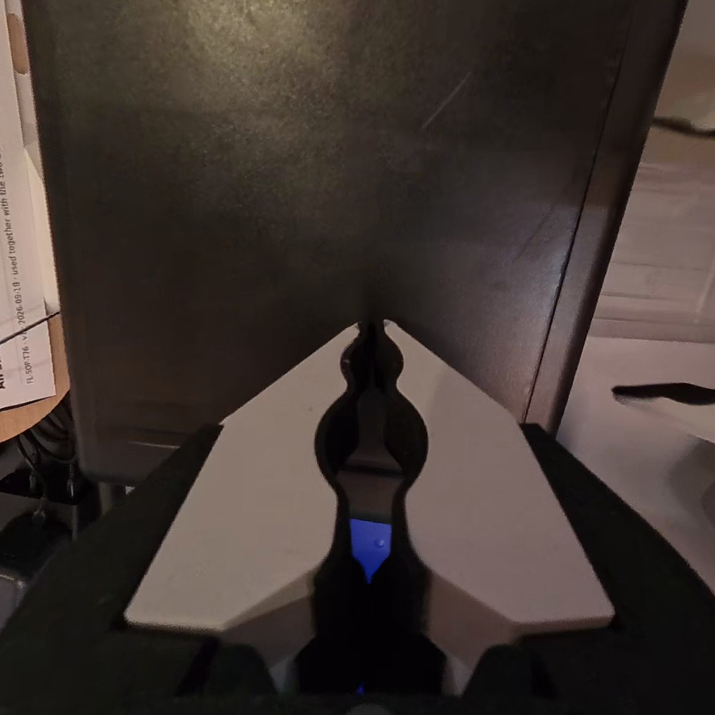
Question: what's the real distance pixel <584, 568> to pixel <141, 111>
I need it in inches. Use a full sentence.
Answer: The real-world distance between pixel <584, 568> and pixel <141, 111> is approximately 5.7 in.

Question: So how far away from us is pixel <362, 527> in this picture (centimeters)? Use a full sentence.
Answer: Seen from the camera, pixel <362, 527> lies at a depth of 43.0 cm.

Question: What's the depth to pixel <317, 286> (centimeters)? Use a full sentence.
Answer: From the viewpoint of this photo, pixel <317, 286> is 15.0 cm away.

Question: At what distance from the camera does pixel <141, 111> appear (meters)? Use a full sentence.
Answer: Pixel <141, 111> has a depth from the camera of 0.138 m.

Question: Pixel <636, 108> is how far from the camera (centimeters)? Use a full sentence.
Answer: The camera is separated from pixel <636, 108> by 12.8 cm.

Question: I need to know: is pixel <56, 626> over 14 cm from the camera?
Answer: no

